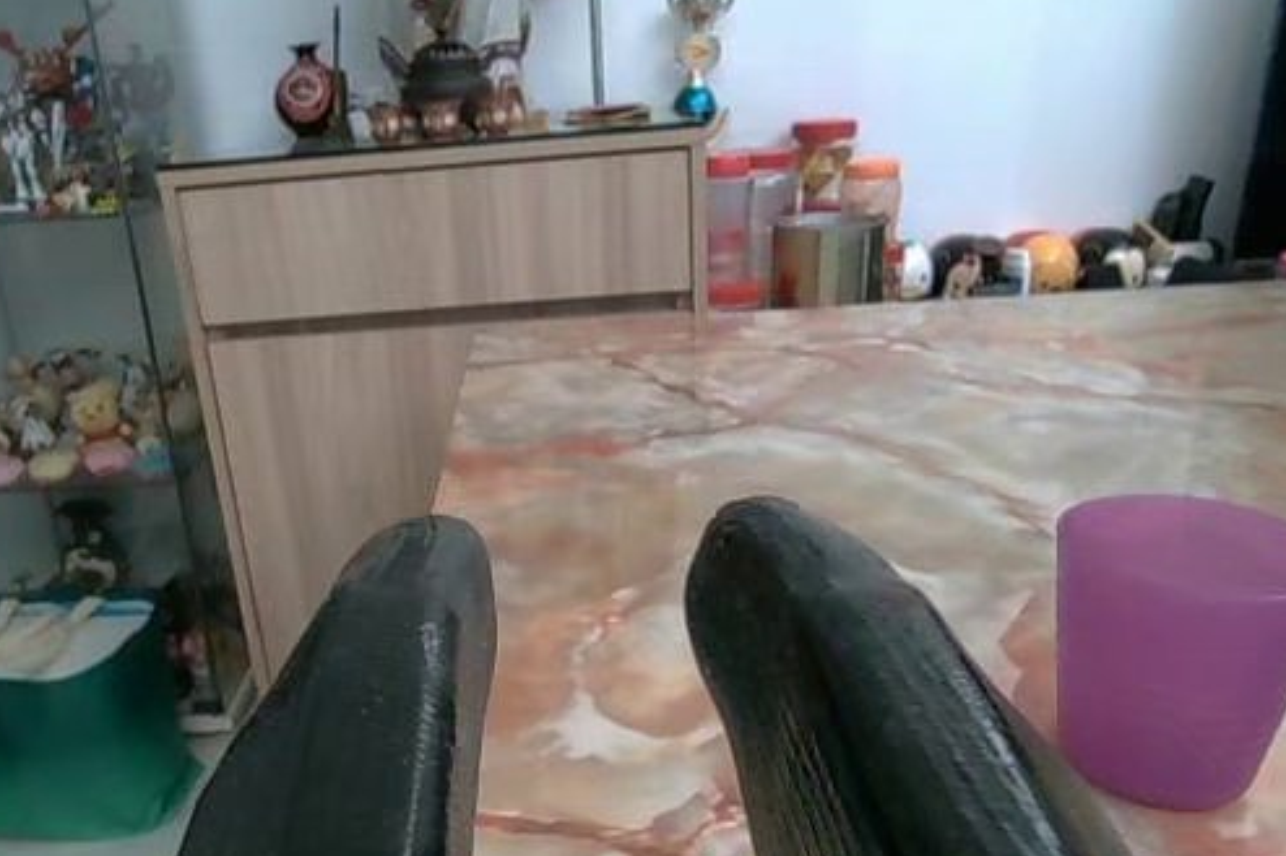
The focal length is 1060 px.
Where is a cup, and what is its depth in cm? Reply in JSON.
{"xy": [1193, 643], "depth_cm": 29.4}
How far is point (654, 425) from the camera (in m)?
0.714
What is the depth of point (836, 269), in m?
1.376
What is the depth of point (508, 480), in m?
0.635
